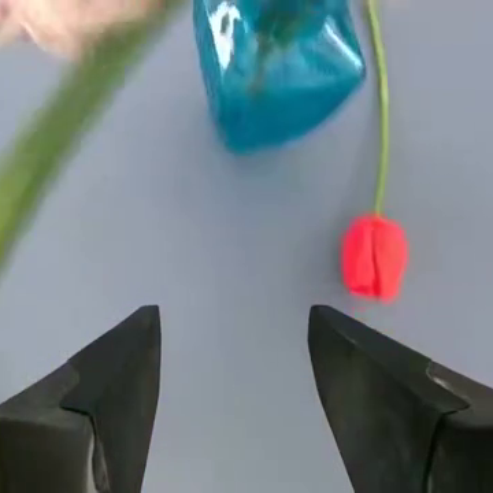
Measured only along the gripper's pointing direction, how far away from the fingertips is the red tulip at (374,256) (cm)?
13.7
How far does the red tulip at (374,256) sit to either side of the jaws (cm)?
right: 9.1
